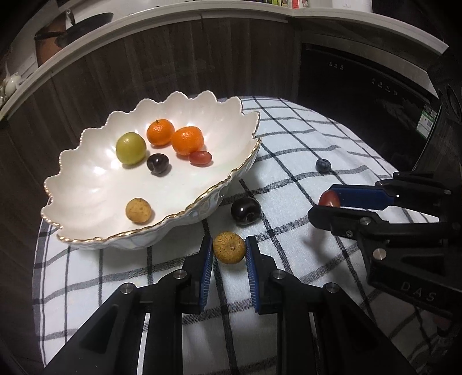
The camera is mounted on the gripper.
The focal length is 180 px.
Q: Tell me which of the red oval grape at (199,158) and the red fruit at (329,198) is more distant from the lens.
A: The red oval grape.
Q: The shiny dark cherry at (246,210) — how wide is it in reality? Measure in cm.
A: Approx. 2.9 cm.
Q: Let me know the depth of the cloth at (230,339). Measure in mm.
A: Approx. 102 mm.
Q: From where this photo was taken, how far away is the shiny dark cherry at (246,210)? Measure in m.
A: Approx. 0.160 m.
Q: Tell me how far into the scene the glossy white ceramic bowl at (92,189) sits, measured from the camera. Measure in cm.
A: Approx. 20.0 cm.
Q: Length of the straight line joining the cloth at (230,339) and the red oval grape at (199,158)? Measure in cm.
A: Approx. 19.5 cm.
